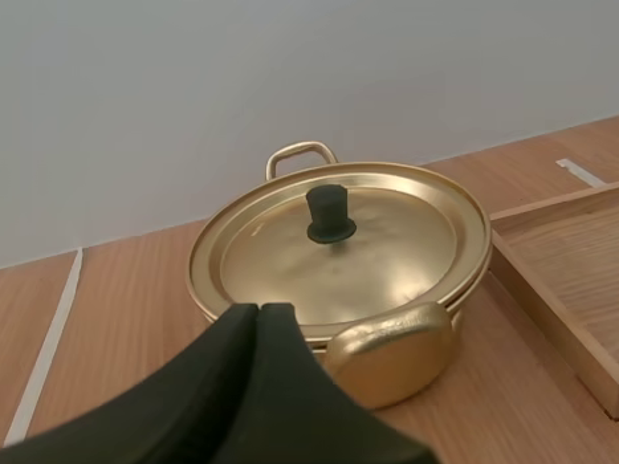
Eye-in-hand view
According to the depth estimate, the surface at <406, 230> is 29cm from the camera.
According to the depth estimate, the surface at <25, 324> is 41cm from the camera.
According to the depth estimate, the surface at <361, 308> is 24cm from the camera.
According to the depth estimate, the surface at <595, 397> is 26cm from the camera.
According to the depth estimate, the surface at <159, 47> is 42cm from the camera.
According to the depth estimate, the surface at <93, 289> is 43cm from the camera.
